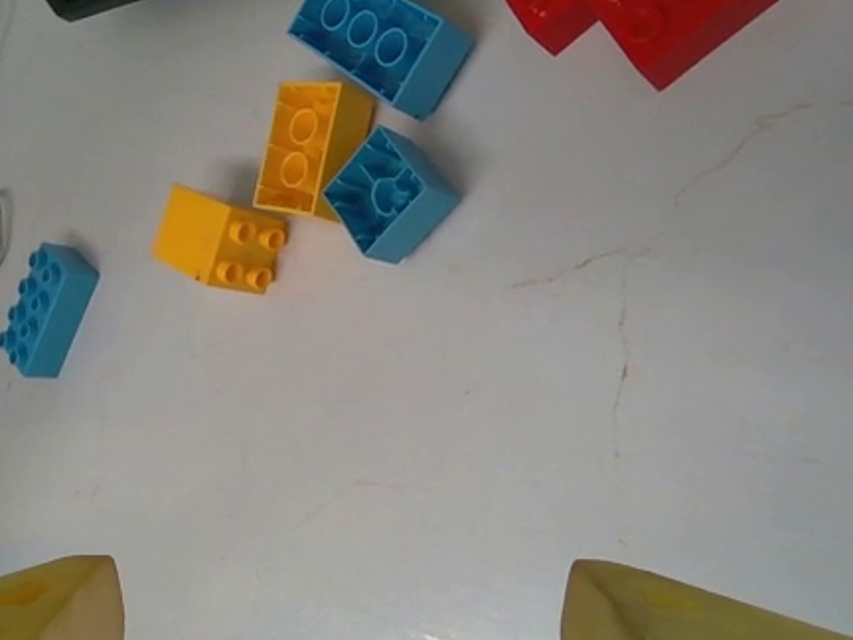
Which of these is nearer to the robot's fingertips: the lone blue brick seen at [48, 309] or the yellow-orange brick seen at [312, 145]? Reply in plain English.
Measured against the lone blue brick seen at [48, 309] and the yellow-orange brick seen at [312, 145], the gripper tips sit closer to the yellow-orange brick.
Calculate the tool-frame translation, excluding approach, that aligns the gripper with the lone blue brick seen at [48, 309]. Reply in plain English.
The sideways and vertical offset from the gripper's axis to the lone blue brick seen at [48, 309] is 0.146 m left and 0.098 m down.
